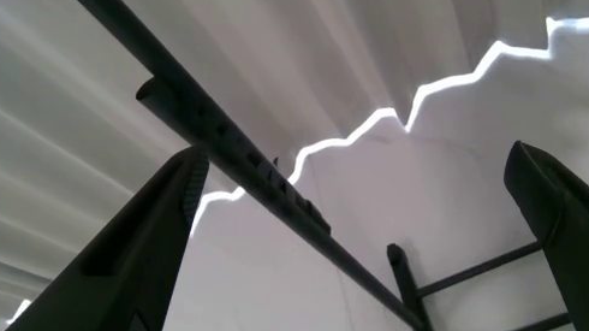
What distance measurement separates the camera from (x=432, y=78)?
1075 mm

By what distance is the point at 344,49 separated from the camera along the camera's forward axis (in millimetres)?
987

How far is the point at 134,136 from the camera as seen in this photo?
1083mm

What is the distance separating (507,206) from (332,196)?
0.45 metres

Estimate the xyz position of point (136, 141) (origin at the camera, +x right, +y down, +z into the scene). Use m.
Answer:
(-0.426, -0.065, 1.098)

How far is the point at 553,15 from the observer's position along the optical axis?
96.9 cm

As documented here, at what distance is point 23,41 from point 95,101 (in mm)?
186

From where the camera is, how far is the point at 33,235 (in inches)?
48.82

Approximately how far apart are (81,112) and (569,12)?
4.174ft

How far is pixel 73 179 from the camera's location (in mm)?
1127

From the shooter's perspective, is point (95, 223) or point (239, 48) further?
point (95, 223)

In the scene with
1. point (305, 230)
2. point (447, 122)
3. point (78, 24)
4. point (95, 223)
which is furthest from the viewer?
point (95, 223)

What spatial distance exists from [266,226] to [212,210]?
0.822 ft

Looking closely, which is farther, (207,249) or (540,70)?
(207,249)

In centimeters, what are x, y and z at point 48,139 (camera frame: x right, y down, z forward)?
(-61.5, -6.7, 102.8)

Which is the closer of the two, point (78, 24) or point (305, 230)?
point (305, 230)

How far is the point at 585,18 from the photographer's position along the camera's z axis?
954 millimetres

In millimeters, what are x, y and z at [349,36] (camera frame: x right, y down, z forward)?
(136, -318, 956)

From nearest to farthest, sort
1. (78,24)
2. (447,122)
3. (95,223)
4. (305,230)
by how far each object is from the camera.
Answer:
(305,230), (78,24), (447,122), (95,223)

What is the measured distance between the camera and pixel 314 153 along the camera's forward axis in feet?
3.98

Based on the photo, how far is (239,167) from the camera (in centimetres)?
36.5

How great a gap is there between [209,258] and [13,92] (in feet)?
2.09

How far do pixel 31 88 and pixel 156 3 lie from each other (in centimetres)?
36.4
